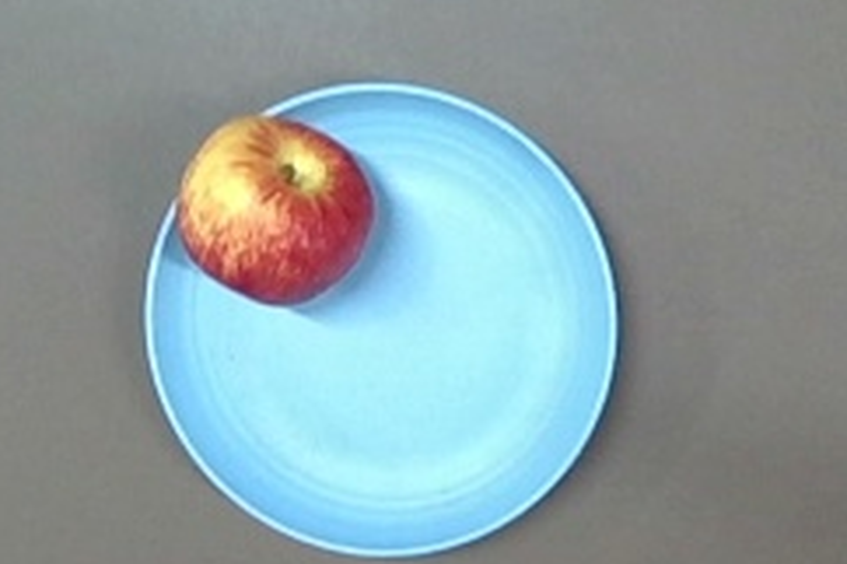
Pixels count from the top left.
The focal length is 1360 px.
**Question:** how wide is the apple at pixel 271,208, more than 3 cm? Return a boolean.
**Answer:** True

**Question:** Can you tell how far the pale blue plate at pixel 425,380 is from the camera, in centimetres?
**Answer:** 60.0 cm

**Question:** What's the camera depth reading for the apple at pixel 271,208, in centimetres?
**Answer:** 52.6 cm

